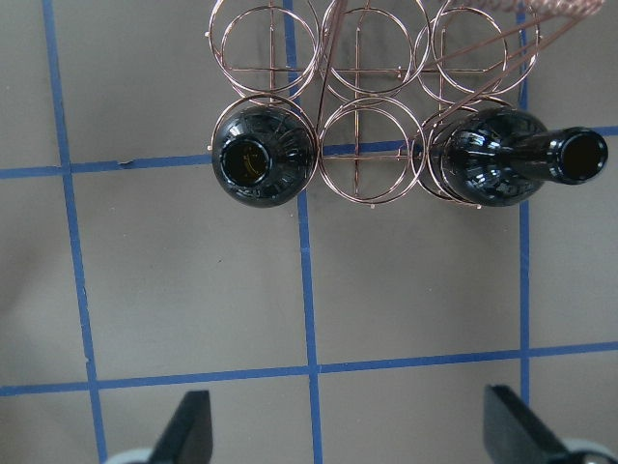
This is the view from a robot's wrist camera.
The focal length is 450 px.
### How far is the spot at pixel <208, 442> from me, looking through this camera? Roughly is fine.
Around 6 in

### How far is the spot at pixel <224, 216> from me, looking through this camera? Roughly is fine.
Around 19 in

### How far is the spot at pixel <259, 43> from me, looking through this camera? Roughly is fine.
Around 18 in

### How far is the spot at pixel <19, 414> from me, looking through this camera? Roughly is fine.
Around 20 in

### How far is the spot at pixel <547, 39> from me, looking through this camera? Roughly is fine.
Around 18 in

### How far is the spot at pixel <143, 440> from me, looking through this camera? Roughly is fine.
Around 20 in

